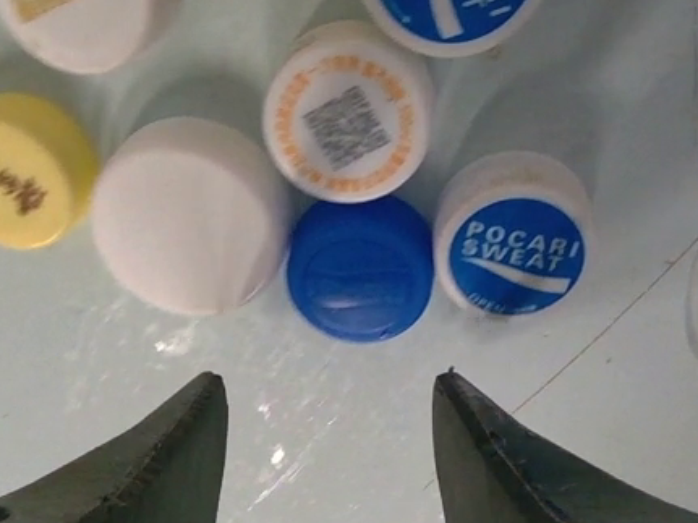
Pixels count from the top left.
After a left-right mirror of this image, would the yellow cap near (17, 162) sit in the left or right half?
Right

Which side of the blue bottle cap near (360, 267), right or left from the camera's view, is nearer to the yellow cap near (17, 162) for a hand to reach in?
Left

